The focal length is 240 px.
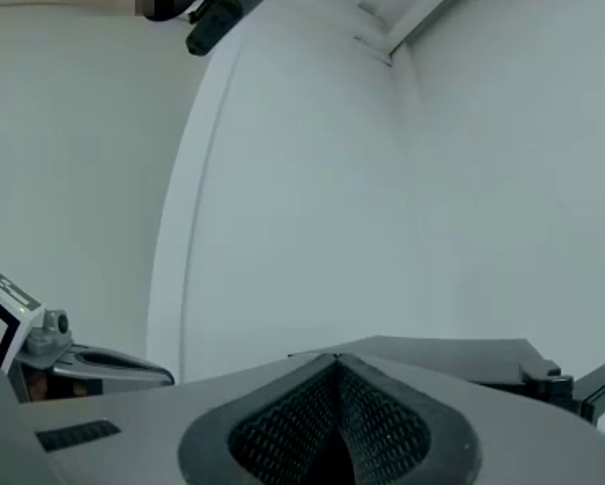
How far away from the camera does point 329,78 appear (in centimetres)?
111.8

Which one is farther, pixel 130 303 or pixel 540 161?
pixel 130 303

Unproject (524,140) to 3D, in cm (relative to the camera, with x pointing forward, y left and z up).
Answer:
(65.5, -81.3, 38.5)

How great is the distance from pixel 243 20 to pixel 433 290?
5.275ft

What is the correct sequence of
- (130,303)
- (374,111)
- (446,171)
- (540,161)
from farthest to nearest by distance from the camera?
1. (374,111)
2. (446,171)
3. (130,303)
4. (540,161)

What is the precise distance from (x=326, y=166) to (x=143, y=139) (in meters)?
0.79

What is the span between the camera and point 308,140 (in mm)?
993

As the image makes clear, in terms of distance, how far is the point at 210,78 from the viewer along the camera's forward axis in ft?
2.86

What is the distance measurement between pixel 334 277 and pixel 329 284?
0.03 meters

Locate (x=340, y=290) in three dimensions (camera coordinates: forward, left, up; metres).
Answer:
(0.915, -0.143, -0.183)

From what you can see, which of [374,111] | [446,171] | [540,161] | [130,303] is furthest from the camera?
[374,111]

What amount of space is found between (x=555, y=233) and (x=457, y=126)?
0.65 meters

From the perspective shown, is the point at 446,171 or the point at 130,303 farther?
the point at 446,171

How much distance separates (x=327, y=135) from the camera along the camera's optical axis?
1.04 meters

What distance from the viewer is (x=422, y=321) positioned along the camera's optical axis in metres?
1.03

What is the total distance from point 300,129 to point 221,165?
0.37 meters

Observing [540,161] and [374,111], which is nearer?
[540,161]

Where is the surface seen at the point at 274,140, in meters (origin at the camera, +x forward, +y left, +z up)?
(0.935, 0.118, 0.400)

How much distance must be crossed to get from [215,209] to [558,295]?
117.0 cm

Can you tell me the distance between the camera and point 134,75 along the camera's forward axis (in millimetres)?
948

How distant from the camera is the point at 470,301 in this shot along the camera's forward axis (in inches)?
32.77

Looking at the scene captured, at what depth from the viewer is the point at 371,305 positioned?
3.117 ft

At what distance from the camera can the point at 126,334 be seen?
31.69 inches
